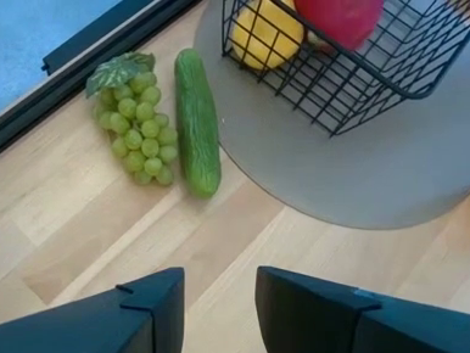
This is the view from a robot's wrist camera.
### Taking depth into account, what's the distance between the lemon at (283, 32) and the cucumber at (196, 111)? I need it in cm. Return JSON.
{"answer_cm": 11.2}

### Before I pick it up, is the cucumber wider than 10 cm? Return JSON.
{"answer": false}

